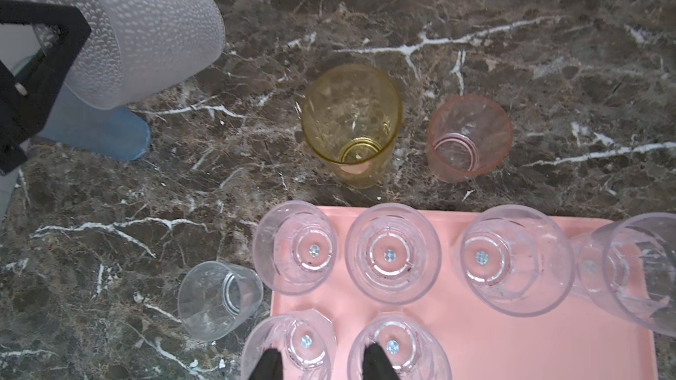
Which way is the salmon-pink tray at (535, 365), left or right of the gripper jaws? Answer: Right.
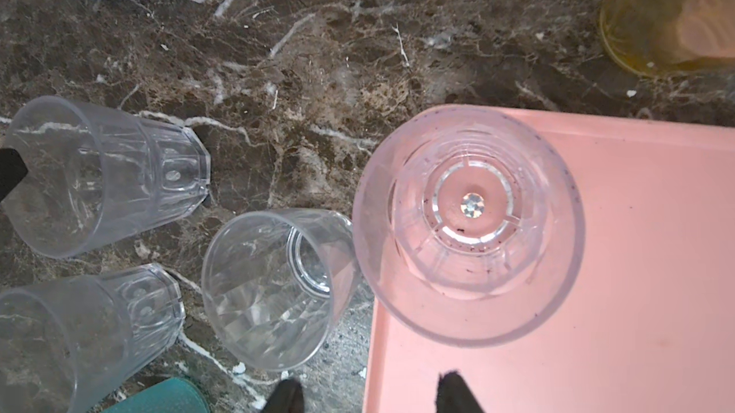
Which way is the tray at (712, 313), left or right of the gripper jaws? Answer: Right.
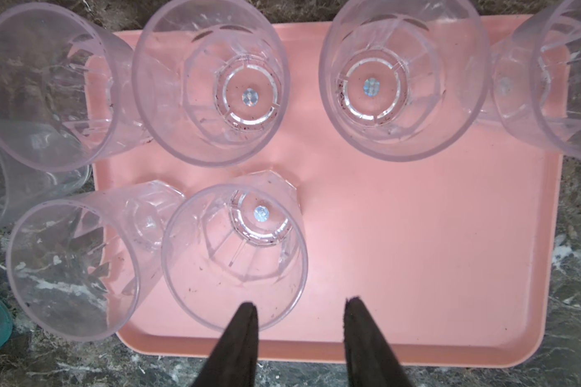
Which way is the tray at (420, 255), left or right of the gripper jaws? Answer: Right.
